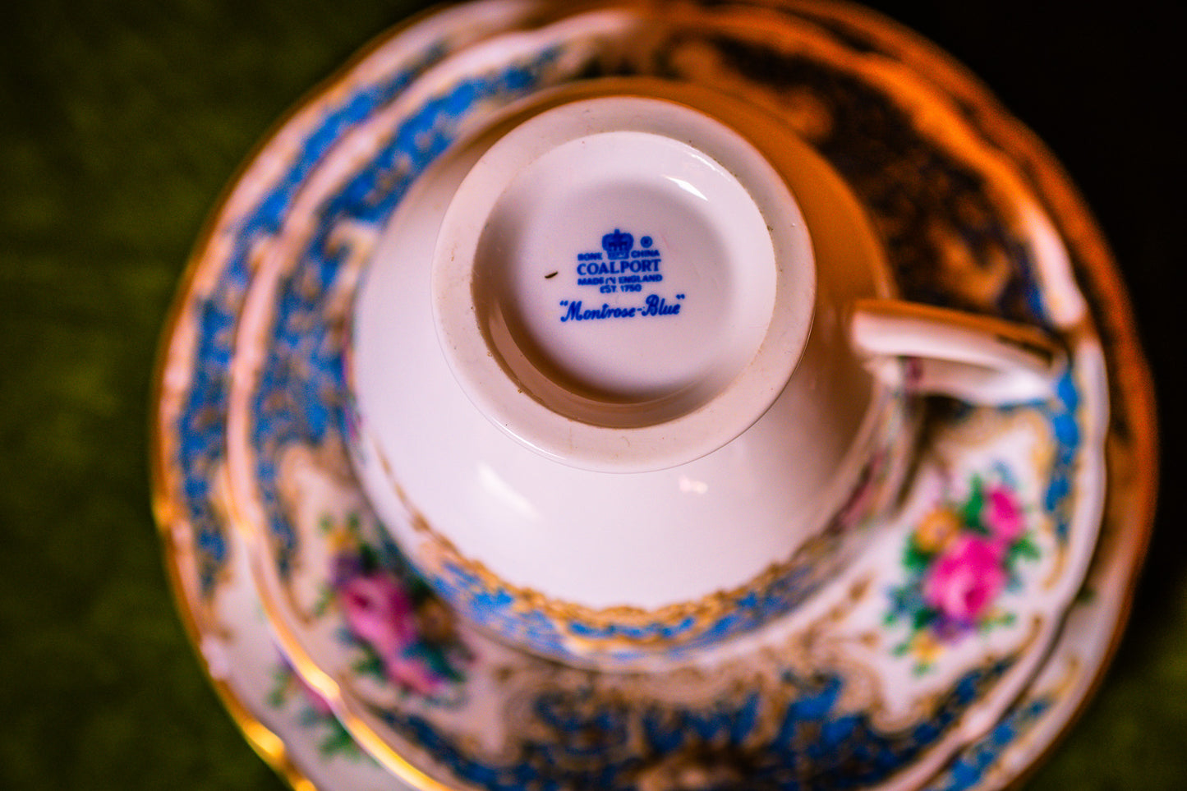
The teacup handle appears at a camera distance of one hundred sixty-nine millimetres.
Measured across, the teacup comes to eighty-three millimetres.
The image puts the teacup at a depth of one hundred sixty millimetres.
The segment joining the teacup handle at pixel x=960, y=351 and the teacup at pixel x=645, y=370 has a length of forty-eight millimetres.
